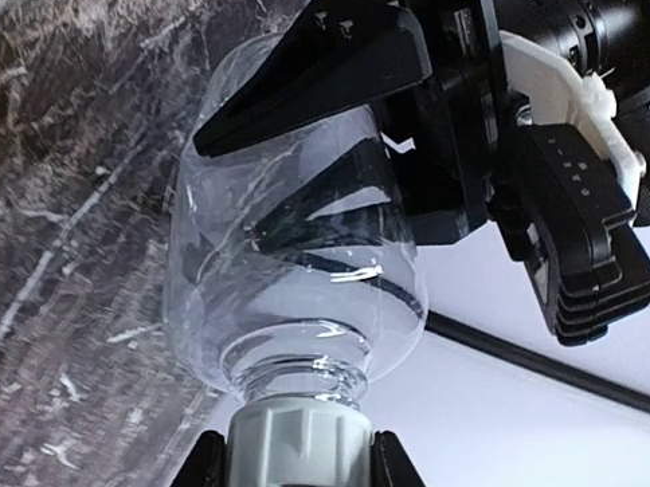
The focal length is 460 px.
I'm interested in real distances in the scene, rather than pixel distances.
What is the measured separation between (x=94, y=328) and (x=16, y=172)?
161mm

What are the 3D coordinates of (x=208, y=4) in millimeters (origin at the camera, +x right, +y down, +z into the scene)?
(-86, -180, 306)

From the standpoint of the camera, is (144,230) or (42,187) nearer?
(42,187)

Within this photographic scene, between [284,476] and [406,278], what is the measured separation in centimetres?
5.9

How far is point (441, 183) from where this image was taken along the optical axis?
164 mm

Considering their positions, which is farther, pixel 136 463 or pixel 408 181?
pixel 136 463

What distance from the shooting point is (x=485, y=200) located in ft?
0.53

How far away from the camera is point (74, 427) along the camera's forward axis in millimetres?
341

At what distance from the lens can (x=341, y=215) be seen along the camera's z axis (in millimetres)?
116

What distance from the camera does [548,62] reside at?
0.373ft

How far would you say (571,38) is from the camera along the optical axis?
0.14 m

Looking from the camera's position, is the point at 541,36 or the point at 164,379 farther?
the point at 164,379

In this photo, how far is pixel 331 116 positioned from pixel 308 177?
2.7 centimetres

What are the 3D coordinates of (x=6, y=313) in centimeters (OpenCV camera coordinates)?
(-19.4, 4.6, 23.3)

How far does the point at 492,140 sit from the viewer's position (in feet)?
0.48

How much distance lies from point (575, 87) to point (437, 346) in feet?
2.57

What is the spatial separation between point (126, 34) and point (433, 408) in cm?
73.5

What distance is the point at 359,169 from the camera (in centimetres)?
12.8

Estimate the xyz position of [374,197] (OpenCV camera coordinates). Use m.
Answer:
(0.013, -0.012, 0.124)

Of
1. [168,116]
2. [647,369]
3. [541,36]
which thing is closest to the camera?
[541,36]

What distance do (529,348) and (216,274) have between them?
2.773 ft

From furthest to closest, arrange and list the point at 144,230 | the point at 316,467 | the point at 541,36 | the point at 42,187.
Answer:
the point at 144,230
the point at 42,187
the point at 541,36
the point at 316,467

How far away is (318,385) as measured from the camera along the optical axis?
0.308ft
